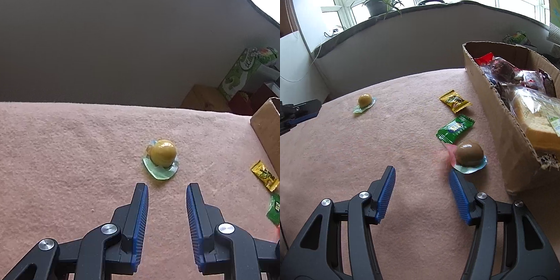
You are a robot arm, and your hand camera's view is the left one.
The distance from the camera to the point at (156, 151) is 205 mm.
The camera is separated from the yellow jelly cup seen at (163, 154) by 203 mm.
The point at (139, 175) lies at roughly 196 mm from the camera.
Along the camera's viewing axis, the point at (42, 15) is 453 mm out.
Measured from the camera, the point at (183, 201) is 193 mm away.
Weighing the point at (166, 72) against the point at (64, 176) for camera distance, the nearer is the point at (64, 176).
